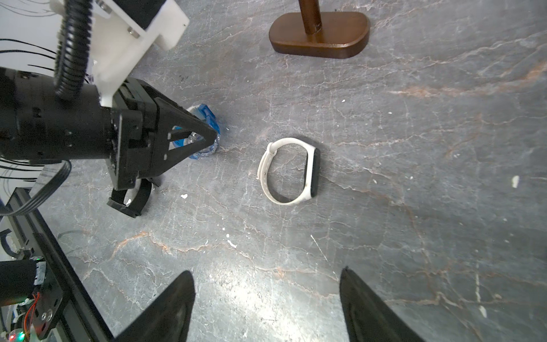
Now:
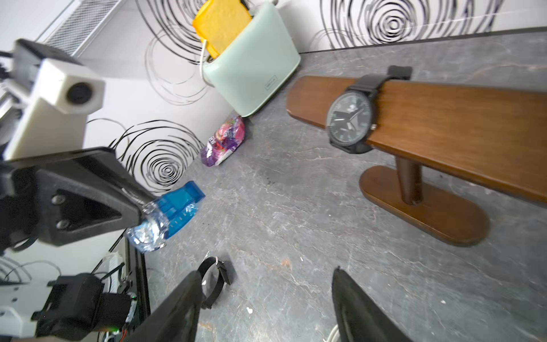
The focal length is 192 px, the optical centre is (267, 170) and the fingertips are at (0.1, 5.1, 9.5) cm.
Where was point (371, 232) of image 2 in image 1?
[286, 77]
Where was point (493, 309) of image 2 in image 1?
[375, 88]
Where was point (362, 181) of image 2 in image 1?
[271, 35]
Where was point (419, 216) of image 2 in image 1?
[320, 39]
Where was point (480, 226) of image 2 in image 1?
[364, 26]
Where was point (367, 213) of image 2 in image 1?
[280, 64]
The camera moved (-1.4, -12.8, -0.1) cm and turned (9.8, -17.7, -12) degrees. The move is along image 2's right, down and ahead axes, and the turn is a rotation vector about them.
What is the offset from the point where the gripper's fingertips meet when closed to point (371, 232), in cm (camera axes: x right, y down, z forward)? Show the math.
Same point in image 1: (286, 77)
Lens distortion: small, but non-square pixels can throw off triangulation
Depth by eye ≈ 24.2 cm
Right of the camera ≈ 13.2 cm
Down from the camera ≈ 7.4 cm
Offset = (right, down, depth) - fingertips = (13.2, 7.4, 24.2) - (0.1, 5.1, 9.5) = (13.1, 2.3, 14.7) cm
If I closed now, would that point be between the fingertips? no
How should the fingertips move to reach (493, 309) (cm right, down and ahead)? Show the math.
Same point in image 1: (375, 88)
Lens distortion: small, but non-square pixels can throw off triangulation
Depth by eye ≈ 16.3 cm
Right of the camera ≈ 19.3 cm
Down from the camera ≈ 11.0 cm
Offset = (right, down, depth) - fingertips = (19.3, 11.0, 16.3) - (0.1, 5.1, 9.5) = (19.2, 5.9, 6.8) cm
If I closed now, would that point be between the fingertips? no
